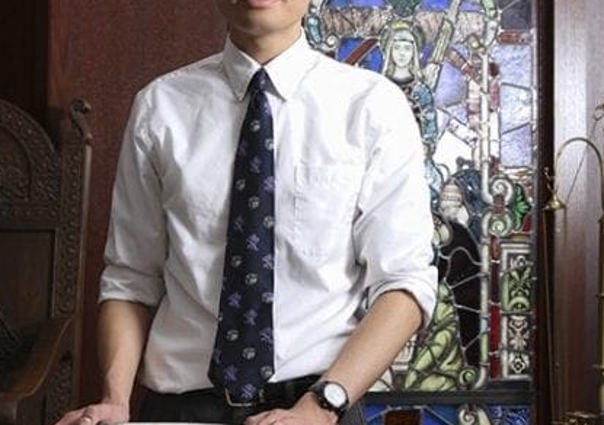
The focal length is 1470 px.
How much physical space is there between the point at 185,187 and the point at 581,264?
182 centimetres

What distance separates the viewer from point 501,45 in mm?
3450

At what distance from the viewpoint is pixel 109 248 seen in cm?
194

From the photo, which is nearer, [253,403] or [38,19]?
[253,403]

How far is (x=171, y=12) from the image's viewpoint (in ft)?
11.1

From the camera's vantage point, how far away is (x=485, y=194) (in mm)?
3445

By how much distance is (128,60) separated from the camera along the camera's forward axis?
11.1 feet

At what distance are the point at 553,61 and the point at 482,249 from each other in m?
0.47

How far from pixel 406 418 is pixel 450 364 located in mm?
161

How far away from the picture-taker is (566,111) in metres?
3.43

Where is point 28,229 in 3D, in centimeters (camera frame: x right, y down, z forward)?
(-59, 4, 317)

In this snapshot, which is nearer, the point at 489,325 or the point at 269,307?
the point at 269,307

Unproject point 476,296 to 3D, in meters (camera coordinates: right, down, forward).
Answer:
(0.41, 0.19, 3.44)

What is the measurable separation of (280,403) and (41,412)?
4.56 ft

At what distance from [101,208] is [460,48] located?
915 mm

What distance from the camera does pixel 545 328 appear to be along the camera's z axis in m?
3.43

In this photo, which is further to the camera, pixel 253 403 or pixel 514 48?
pixel 514 48

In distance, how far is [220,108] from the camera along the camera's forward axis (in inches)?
74.3

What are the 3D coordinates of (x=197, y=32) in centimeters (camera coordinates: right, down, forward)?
(-24, -41, 337)

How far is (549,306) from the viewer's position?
340 centimetres

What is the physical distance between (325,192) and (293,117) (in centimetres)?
12
